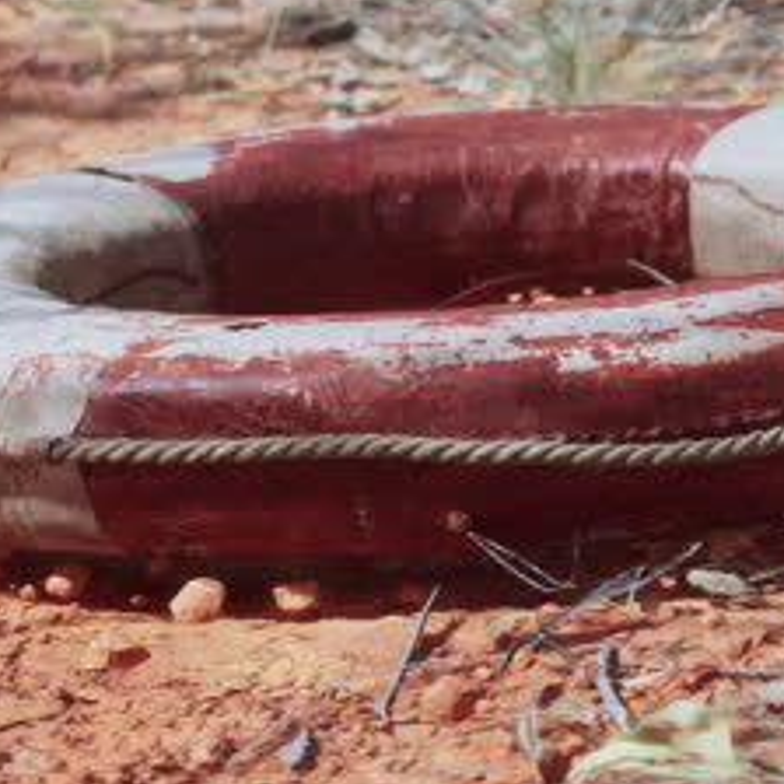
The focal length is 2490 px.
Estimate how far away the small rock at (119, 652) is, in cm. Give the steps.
Edge pixels: (82, 655), (149, 655)
Physical size ~ 6.1 cm
Apparent size = 149 - 82 = 67 px
Depth = focal length * physical size / apparent size = 2490 * 6.1 / 67 = 226.7 cm
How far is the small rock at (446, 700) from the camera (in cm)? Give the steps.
Edge pixels: (420, 698), (479, 698)
Physical size ~ 5.0 cm
Apparent size = 479 - 420 = 59 px
Depth = focal length * physical size / apparent size = 2490 * 5.0 / 59 = 211.0 cm
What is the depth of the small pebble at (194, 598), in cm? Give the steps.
Edge pixels: (169, 603), (225, 602)
Physical size ~ 5.2 cm
Apparent size = sqrt((225 - 169)**2 + (603 - 602)**2) = 56 px
Depth = focal length * physical size / apparent size = 2490 * 5.2 / 56 = 231.2 cm
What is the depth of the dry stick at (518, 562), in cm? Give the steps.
Edge pixels: (466, 534), (573, 589)
Physical size ~ 11.2 cm
Apparent size = sqrt((573 - 466)**2 + (589 - 534)**2) = 120 px
Depth = focal length * physical size / apparent size = 2490 * 11.2 / 120 = 232.4 cm
